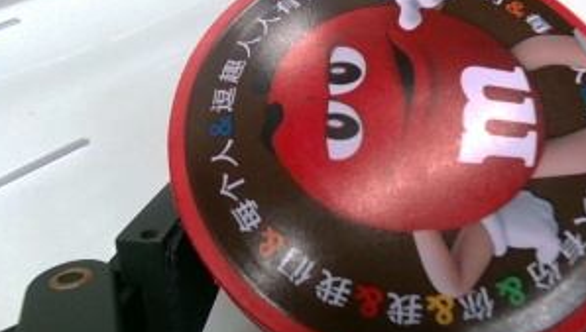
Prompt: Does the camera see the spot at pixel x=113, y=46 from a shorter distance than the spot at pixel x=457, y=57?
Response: no

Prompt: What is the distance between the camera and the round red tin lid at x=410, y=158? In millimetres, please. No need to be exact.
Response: around 61 mm

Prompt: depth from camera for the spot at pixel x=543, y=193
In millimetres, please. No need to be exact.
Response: around 57 mm

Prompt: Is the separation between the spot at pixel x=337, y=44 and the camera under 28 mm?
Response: no

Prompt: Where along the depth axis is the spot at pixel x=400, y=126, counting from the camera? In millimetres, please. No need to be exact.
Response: around 63 mm

